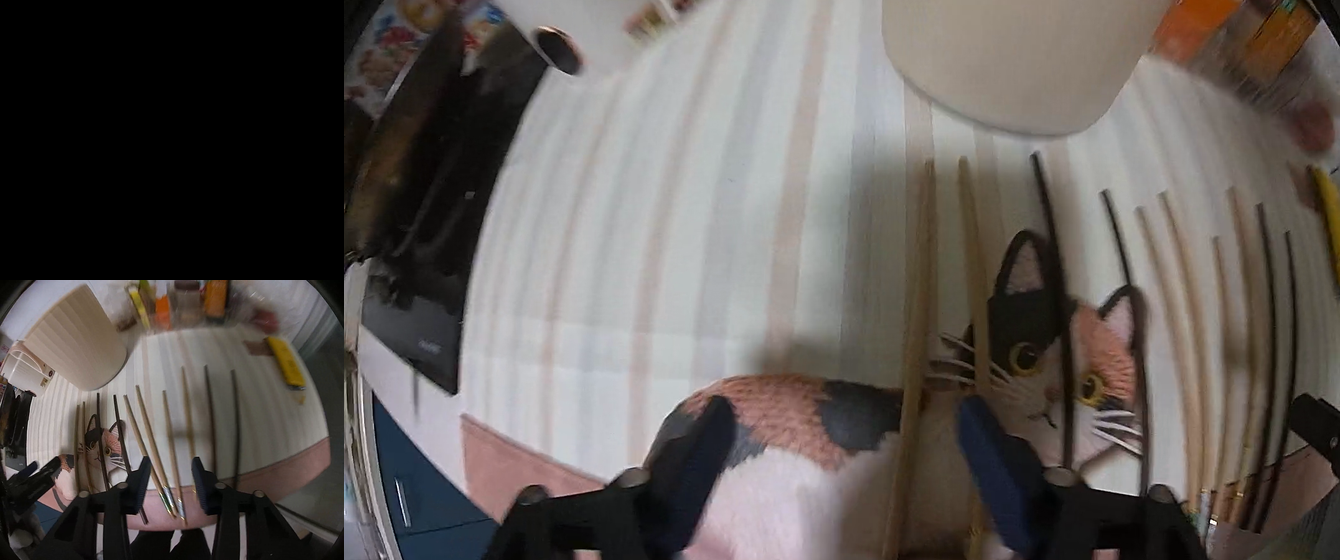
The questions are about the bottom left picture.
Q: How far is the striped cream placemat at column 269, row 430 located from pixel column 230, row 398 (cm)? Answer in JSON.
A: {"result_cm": 10.0}
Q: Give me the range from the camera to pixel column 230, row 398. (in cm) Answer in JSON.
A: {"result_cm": 22.3}
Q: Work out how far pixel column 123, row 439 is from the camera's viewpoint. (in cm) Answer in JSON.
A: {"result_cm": 22.5}
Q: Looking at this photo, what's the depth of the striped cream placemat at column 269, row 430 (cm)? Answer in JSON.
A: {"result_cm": 20.2}
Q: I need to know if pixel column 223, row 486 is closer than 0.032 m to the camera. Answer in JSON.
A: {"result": false}
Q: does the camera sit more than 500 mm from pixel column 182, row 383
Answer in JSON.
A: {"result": false}
